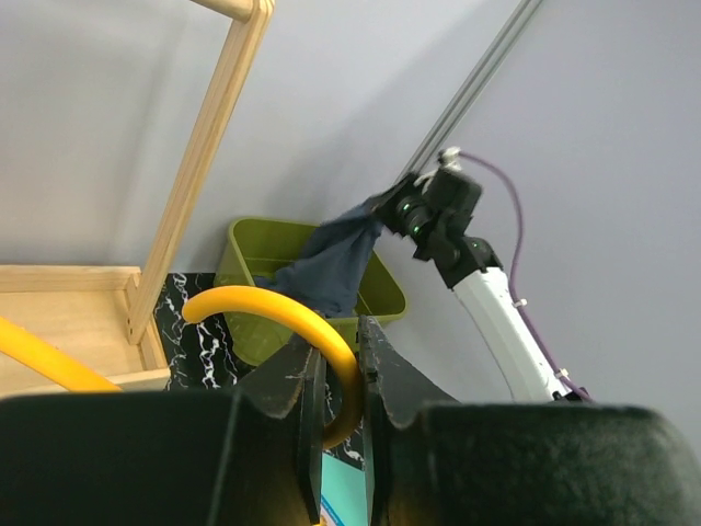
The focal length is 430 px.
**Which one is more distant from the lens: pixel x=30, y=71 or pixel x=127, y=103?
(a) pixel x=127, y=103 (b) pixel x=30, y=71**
a

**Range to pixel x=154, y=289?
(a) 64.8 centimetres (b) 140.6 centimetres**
a

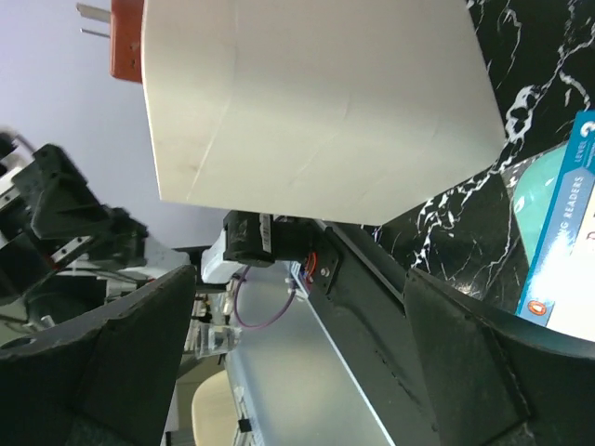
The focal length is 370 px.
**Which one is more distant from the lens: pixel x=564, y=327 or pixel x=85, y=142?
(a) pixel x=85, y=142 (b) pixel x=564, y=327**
a

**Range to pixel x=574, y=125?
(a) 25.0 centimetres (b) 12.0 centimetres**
a

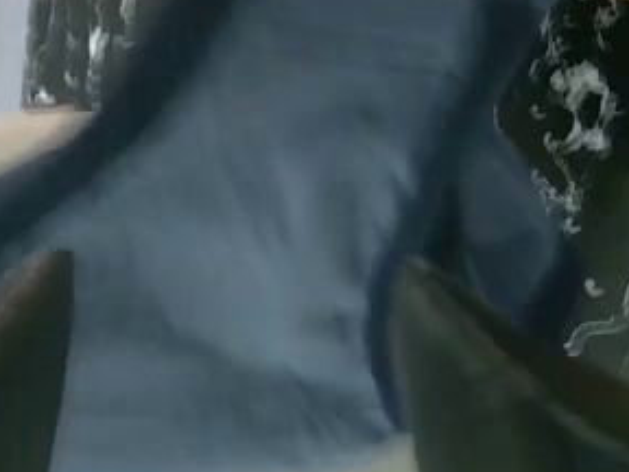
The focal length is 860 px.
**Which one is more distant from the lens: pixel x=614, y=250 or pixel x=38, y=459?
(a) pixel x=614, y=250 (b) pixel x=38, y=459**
a

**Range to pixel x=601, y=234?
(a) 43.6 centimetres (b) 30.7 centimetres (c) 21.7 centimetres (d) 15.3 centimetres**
a

